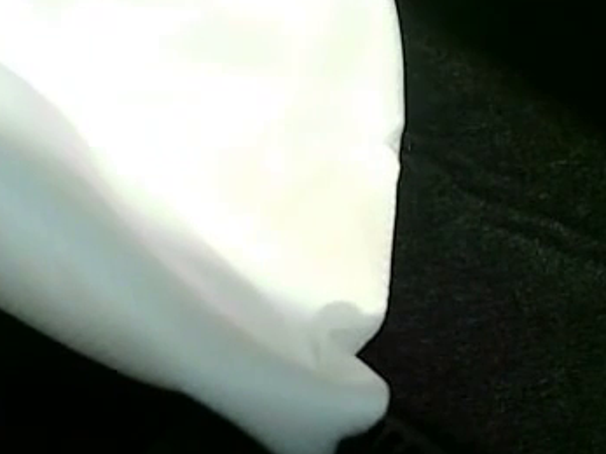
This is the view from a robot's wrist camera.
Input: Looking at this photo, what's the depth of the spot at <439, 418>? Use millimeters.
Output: 237 mm
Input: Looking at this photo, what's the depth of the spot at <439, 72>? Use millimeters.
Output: 210 mm
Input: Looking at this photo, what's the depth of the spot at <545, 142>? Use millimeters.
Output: 215 mm
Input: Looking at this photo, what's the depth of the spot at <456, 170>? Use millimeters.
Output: 217 mm
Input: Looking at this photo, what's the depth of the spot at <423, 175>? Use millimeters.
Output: 217 mm
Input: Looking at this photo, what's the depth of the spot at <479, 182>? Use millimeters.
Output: 217 mm
